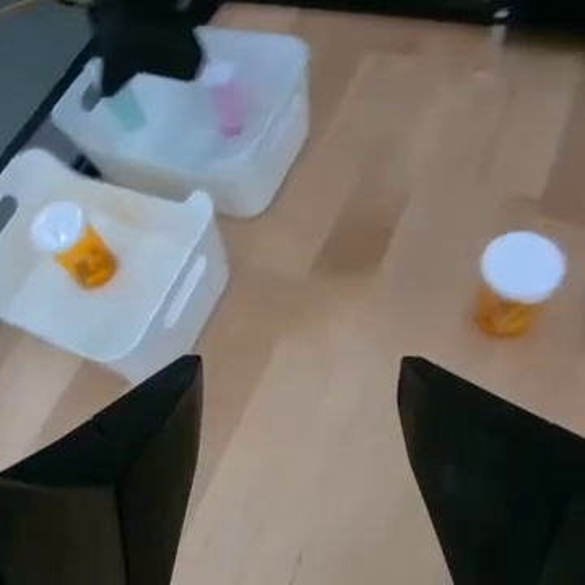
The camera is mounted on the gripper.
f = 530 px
Determine the lateral and vertical displacement of the end effector required to align it with the pink bottle near (226, 101) in the gripper's own frame. Answer in m.
Go 0.034 m left and 0.059 m up.
Does the TCP fall short of the pink bottle near (226, 101) after 0.83 m along its heading?
No
